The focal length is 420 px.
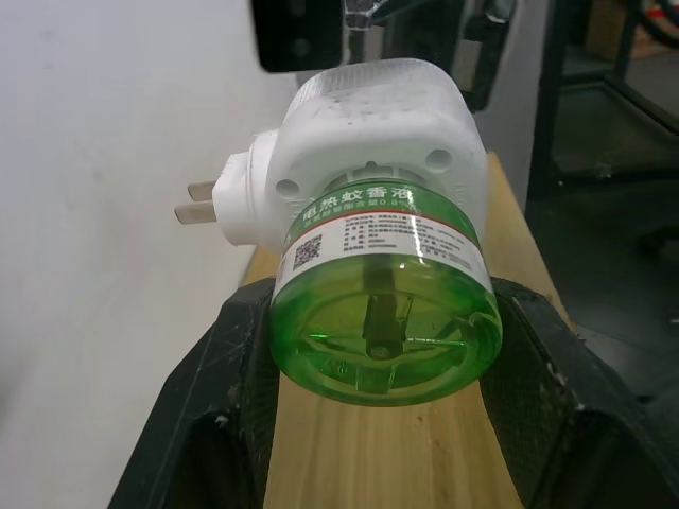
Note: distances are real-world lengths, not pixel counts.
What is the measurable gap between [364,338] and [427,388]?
1.9 cm

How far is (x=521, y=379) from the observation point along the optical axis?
0.217 feet

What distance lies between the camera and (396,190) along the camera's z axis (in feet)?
0.256

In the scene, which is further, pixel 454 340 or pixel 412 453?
pixel 412 453

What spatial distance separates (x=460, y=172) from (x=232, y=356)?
63 mm

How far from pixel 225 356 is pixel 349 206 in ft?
0.110

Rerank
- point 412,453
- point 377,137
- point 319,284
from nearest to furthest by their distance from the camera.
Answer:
point 319,284, point 377,137, point 412,453

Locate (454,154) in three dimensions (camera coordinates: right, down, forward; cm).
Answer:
(2.5, -2.2, 9.1)

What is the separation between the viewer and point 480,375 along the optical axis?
0.249 ft

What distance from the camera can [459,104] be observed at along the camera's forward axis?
105mm

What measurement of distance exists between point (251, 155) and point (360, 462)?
0.820ft

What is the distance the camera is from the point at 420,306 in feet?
0.224

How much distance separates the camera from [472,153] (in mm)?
93

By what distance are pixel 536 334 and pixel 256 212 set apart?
72mm

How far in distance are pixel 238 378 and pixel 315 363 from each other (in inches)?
0.74

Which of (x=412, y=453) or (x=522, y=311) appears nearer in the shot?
(x=522, y=311)

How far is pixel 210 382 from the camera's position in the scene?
6.2 cm

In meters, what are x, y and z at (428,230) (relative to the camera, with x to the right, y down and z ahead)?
(0.015, -0.004, 0.072)

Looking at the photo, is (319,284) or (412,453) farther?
(412,453)

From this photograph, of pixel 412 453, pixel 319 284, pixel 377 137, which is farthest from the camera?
pixel 412 453

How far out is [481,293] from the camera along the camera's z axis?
0.069 m

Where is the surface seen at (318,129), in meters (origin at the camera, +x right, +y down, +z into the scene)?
(-0.005, -0.027, 0.092)

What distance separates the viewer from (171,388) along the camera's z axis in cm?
6.2
